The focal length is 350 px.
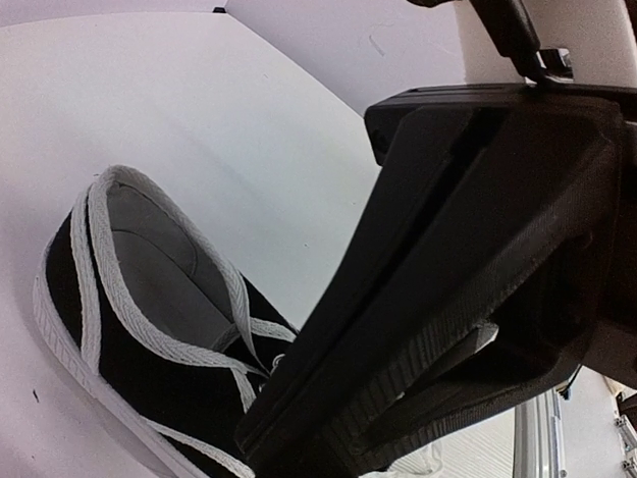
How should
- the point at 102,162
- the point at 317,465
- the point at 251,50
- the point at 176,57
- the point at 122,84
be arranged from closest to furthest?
the point at 317,465
the point at 102,162
the point at 122,84
the point at 176,57
the point at 251,50

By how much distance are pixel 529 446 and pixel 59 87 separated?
23.24 inches

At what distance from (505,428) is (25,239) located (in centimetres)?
44.5

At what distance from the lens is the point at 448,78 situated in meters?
0.538

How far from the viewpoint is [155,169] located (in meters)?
0.239

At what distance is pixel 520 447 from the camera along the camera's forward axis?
29.6 centimetres

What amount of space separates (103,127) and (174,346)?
0.211 metres

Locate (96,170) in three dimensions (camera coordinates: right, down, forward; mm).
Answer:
(-154, -47, 204)

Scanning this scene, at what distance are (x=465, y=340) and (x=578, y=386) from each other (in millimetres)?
652

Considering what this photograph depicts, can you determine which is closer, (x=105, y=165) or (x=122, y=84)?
(x=105, y=165)

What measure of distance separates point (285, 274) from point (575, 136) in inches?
8.89

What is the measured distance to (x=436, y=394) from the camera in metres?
0.063

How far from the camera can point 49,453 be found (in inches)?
3.95

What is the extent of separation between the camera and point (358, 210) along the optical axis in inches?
14.74

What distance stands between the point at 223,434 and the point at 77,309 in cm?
7.0

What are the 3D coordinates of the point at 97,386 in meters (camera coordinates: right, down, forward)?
(-0.086, 0.058, 0.108)

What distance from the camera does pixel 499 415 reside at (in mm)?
308

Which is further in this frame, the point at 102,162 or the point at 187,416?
the point at 102,162

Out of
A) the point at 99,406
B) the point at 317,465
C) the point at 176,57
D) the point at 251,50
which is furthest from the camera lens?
the point at 251,50

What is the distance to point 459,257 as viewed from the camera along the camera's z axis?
47mm

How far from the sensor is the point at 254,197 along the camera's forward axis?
287mm

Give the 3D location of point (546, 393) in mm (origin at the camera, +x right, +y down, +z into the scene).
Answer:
(318, 214, 378)

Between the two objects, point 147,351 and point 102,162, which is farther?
point 102,162
